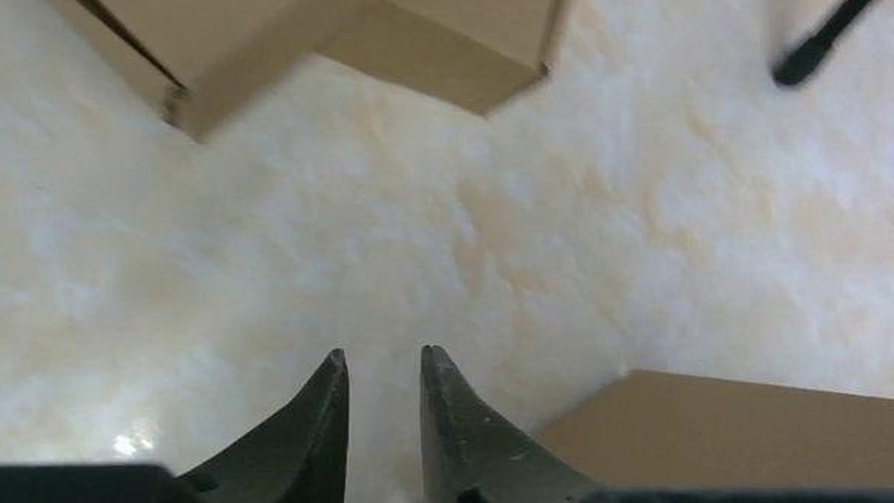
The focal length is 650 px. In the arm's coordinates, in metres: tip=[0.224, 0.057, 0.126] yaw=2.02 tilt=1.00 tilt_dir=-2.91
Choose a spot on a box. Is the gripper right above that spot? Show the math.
Box: at (459, 41)
Where the gripper would land: (294, 351)
Error right in the picture ≈ 0.049 m
Error up in the picture ≈ 0.113 m
Picture right, in the arm's axes = (cos(yaw), sin(yaw)) = (cos(2.02), sin(2.02)) = (-0.434, 0.901)
Picture up, in the arm's axes = (-sin(yaw), cos(yaw)) = (-0.901, -0.434)
Move = error right × picture right + error up × picture up = 0.049 × (-0.434, 0.901) + 0.113 × (-0.901, -0.434) = (-0.123, -0.005) m
New position = tip + move = (0.224, 0.057) + (-0.123, -0.005) = (0.101, 0.052) m
Length of the move = √((-0.123)² + (-0.005)²) = 0.123 m
Lined up (within 0.02 m)? 0.123 ≥ 0.02, so no
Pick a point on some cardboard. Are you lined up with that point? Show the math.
Cardboard: at (675, 431)
Where the gripper would land: (294, 351)
Error right in the picture ≈ 0.126 m
Error up in the picture ≈ -0.027 m
Picture right, in the arm's axes = (cos(yaw), sin(yaw)) = (cos(2.02), sin(2.02)) = (-0.434, 0.901)
Picture up, in the arm's axes = (-sin(yaw), cos(yaw)) = (-0.901, -0.434)
Move = error right × picture right + error up × picture up = 0.126 × (-0.434, 0.901) + (-0.027) × (-0.901, -0.434) = (-0.030, 0.125) m
New position = tip + move = (0.224, 0.057) + (-0.030, 0.125) = (0.194, 0.182) m
Length of the move = √((-0.030)² + 0.125²) = 0.129 m
Lined up (within 0.02 m)? 0.129 ≥ 0.02, so no
